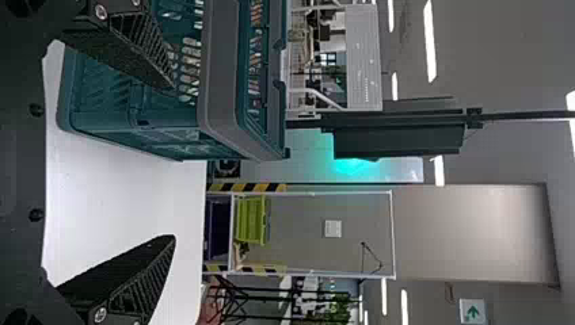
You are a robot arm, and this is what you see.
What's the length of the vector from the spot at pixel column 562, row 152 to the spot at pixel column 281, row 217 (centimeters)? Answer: My estimate is 201.5 centimeters.
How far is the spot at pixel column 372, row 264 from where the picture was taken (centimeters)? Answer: Roughly 217.5 centimeters.
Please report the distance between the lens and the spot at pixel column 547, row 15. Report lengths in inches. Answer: Somewhere near 84.4 inches.
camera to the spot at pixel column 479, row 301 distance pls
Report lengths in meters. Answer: 2.865 meters, roughly.
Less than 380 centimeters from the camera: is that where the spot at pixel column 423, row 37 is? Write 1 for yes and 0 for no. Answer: 0
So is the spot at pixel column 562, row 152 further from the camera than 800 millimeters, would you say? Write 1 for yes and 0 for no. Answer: 1
